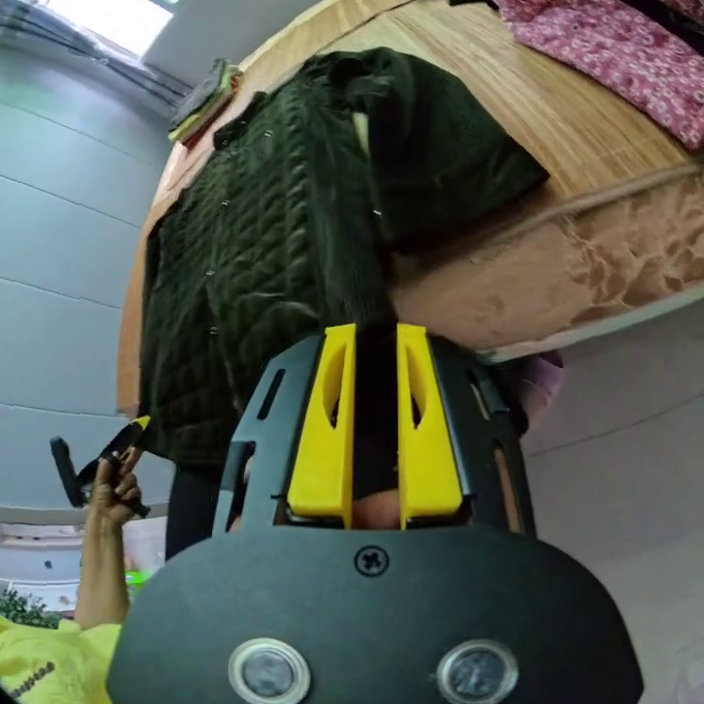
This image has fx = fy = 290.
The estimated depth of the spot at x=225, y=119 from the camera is 65 centimeters.
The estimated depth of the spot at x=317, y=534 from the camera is 5 centimeters.
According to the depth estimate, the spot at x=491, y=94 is 20 centimeters from the camera.
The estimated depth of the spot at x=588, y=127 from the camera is 14 centimeters.
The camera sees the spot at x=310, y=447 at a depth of 7 centimeters.
